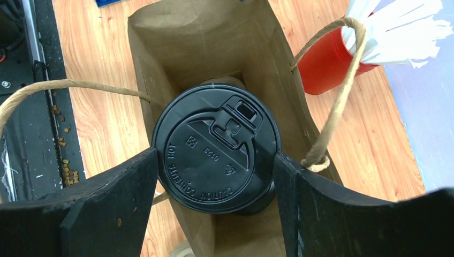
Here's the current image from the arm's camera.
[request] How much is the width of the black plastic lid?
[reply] roughly 3.1 inches
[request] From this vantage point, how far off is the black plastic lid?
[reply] roughly 5.8 inches
